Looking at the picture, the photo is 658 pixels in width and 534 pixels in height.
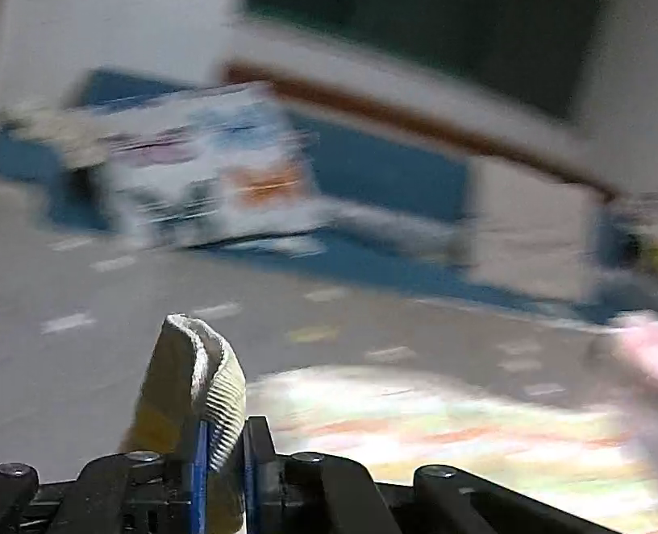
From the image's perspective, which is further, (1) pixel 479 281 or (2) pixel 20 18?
(1) pixel 479 281

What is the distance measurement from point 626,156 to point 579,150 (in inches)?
14.60

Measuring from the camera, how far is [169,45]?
1.856 meters

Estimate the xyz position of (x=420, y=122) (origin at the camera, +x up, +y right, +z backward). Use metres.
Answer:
(0.603, 0.397, -2.468)

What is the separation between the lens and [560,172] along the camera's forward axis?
9.590 feet

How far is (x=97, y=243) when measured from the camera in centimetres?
55.7

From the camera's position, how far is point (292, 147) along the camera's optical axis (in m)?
1.763

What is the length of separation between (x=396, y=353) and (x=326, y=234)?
139.4 centimetres

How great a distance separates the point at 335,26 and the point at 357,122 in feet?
2.050

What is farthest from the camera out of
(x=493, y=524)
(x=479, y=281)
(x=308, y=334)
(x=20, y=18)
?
(x=479, y=281)

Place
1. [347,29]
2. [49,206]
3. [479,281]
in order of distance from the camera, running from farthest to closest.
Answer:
[347,29] → [479,281] → [49,206]

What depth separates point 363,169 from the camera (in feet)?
6.683

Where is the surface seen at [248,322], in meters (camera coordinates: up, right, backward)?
(-0.048, -0.068, -0.508)

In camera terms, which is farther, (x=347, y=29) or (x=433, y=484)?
(x=347, y=29)

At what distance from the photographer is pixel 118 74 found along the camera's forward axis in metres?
1.738

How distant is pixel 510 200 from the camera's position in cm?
214.0

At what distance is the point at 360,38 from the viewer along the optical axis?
8.891ft

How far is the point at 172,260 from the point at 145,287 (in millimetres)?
75

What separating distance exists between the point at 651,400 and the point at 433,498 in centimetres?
68.5

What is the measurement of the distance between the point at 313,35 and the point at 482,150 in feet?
2.999

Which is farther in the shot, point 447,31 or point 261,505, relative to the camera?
point 447,31

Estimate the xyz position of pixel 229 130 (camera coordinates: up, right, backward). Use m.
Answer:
(0.383, -0.272, -1.637)

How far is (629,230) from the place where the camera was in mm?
2485
